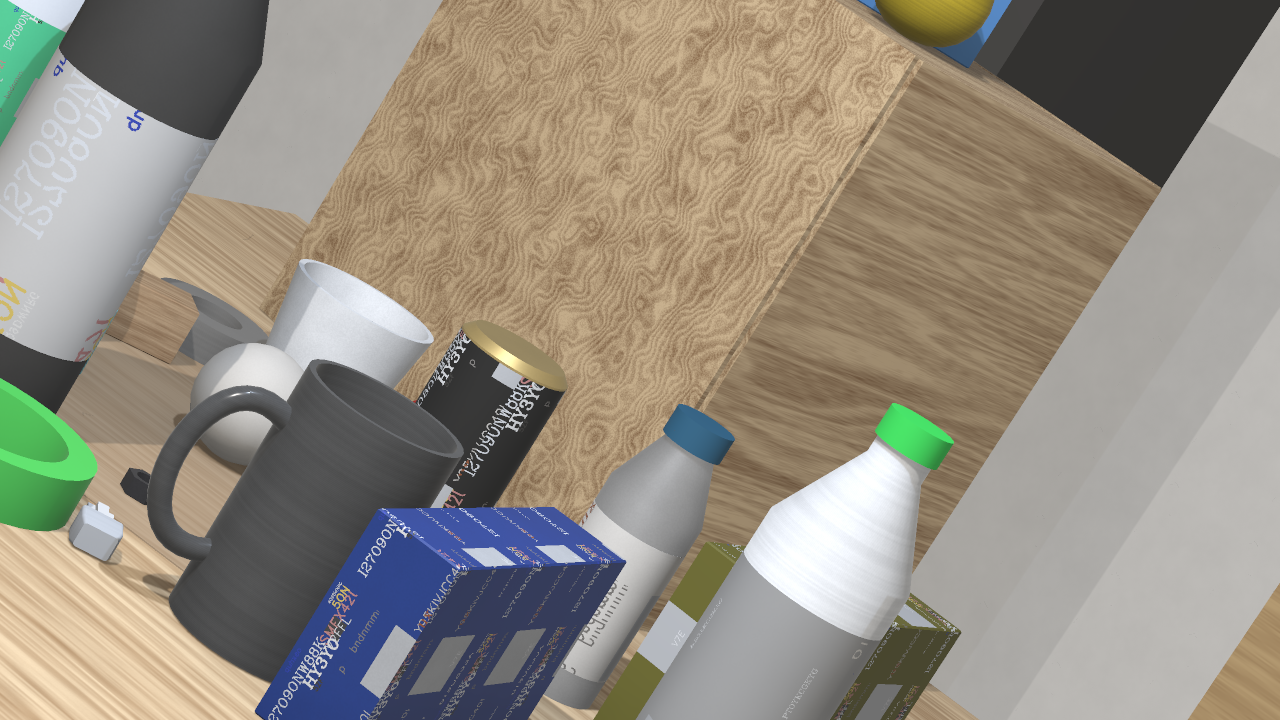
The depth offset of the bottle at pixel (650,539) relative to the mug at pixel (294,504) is 0.6 ft.
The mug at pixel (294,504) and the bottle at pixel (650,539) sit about 0.8 ft from each other.
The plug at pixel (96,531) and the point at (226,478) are 0.7 ft apart.
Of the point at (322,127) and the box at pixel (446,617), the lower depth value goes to the box at pixel (446,617).
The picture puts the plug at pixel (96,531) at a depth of 4.3 ft.
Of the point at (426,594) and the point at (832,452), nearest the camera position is the point at (426,594).
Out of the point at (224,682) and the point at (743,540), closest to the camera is the point at (224,682).
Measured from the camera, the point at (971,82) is 5.5 ft away.
